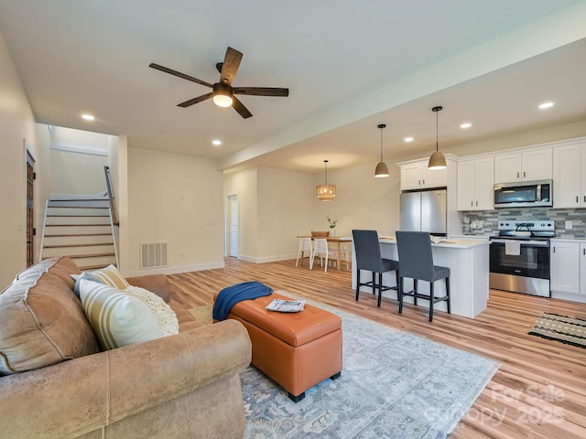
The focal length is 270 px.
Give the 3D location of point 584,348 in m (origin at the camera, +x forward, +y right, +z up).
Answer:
(2.51, 2.72, -1.21)

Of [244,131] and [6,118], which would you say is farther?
[244,131]

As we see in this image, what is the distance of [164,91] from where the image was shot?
3297 millimetres

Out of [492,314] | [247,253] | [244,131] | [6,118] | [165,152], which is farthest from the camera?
[247,253]

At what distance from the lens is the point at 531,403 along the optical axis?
1.77 meters

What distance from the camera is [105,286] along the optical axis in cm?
138

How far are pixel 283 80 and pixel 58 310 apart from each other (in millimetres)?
2906

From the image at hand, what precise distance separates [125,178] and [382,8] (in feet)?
15.5

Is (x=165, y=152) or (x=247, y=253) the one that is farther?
(x=247, y=253)

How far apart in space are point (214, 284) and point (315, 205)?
459 centimetres

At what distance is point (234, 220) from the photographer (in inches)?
342

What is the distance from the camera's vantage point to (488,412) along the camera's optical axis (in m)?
1.70

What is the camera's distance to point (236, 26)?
2.21 m

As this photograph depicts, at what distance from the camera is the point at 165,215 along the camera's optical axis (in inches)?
239

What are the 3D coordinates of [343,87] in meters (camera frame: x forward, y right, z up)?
(3.21, 0.60, 1.57)

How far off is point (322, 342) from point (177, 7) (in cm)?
269

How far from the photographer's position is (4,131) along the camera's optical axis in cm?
241

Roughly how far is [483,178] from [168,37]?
5.23m

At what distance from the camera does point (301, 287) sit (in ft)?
15.7

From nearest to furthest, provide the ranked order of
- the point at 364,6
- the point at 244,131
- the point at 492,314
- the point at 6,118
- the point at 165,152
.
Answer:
the point at 364,6
the point at 6,118
the point at 492,314
the point at 244,131
the point at 165,152

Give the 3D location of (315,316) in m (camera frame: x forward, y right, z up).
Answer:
(2.01, 0.17, -0.73)

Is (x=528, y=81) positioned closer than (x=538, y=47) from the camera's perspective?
No

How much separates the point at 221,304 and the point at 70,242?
4.40 meters
